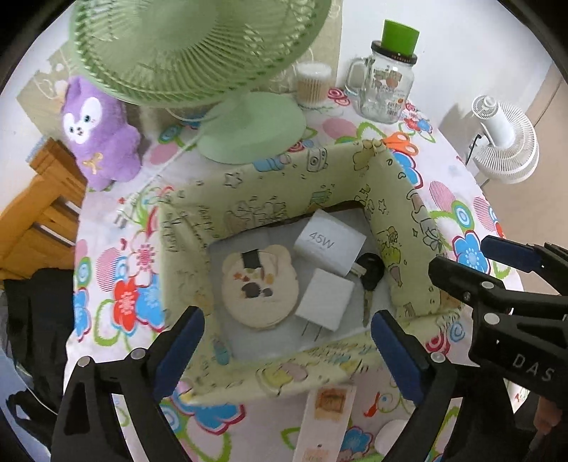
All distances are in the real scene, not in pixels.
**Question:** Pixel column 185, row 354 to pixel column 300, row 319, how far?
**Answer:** Roughly 13.0cm in a straight line.

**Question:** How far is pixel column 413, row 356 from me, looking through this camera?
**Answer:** Roughly 6.8cm.

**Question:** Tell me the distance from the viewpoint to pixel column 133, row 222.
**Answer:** It's roughly 25.6cm from the lens.

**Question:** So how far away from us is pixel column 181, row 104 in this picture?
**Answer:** Its depth is about 16.5cm.

